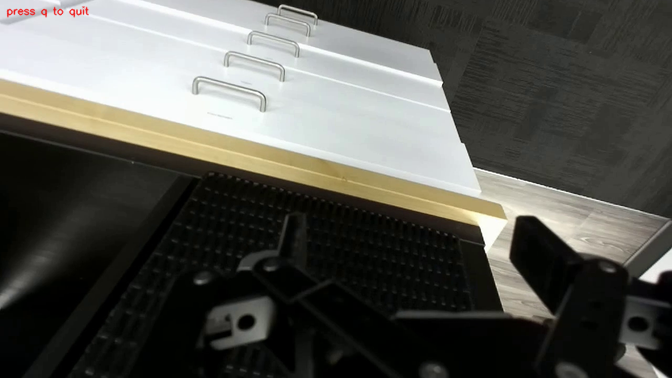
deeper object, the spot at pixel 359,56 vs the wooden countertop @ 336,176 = The spot at pixel 359,56
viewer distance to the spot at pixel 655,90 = 125.3 cm
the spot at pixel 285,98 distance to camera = 64.4 cm
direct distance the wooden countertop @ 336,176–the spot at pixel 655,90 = 131.7 cm
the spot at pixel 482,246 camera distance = 48.4 cm
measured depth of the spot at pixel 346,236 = 42.8 cm
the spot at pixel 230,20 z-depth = 90.5 cm
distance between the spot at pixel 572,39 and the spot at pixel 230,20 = 102.0 cm
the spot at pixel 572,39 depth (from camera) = 119.2 cm
